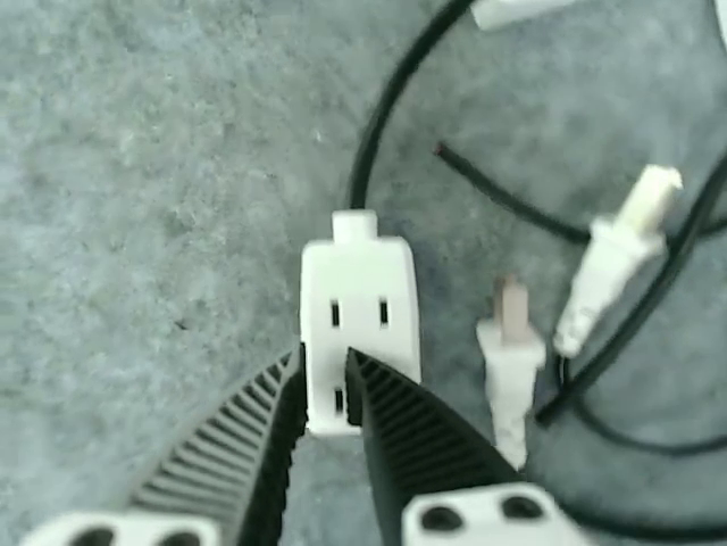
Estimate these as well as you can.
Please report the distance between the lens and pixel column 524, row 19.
~134mm
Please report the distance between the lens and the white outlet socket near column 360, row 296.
~119mm
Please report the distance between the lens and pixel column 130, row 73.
~130mm
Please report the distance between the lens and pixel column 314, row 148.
~133mm
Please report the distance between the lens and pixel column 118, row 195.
~132mm
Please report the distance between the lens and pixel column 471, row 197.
~136mm
